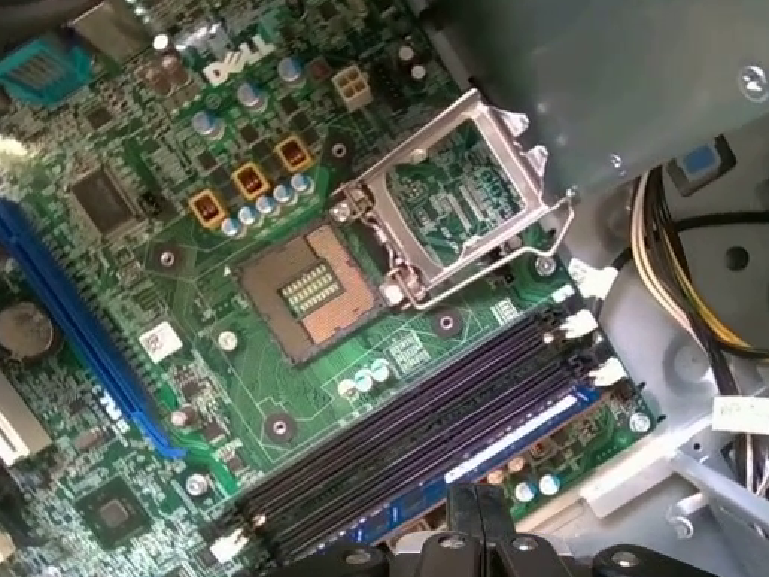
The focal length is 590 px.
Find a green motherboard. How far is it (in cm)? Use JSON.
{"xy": [179, 179], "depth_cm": 21.3}
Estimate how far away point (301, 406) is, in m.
0.223
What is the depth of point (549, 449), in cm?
22.3
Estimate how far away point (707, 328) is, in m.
0.227
